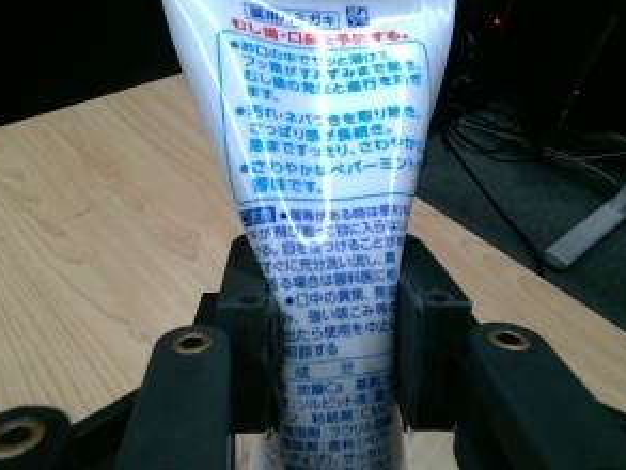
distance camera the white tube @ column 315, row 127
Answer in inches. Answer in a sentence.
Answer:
From the viewpoint of this photo, the white tube @ column 315, row 127 is 3.4 in away.
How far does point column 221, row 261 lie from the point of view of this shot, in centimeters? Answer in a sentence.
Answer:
Along the camera's viewing axis, point column 221, row 261 is 32.4 cm out.
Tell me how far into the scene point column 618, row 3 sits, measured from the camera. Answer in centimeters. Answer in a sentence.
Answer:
The distance from the camera to point column 618, row 3 is 125.1 cm.
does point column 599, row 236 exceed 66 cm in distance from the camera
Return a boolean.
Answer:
true
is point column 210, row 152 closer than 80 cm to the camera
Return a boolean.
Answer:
true
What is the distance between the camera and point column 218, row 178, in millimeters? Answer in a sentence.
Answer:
Looking through the camera, point column 218, row 178 is about 389 mm away.
